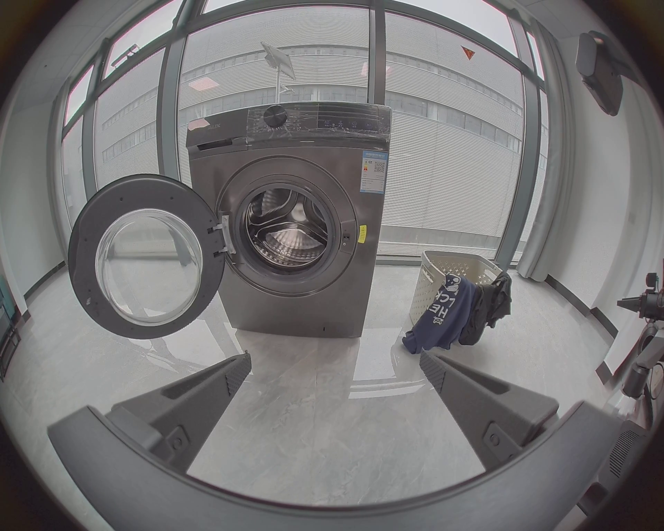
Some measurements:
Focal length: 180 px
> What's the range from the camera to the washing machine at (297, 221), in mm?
566mm.
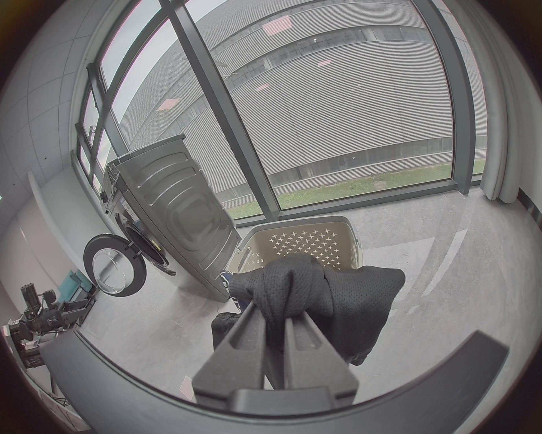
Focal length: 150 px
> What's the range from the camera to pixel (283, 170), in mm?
1026mm.
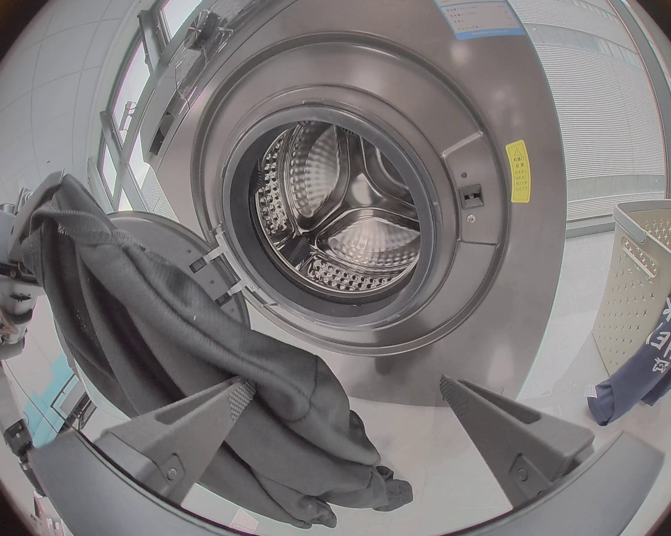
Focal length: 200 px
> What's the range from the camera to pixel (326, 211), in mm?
563mm.
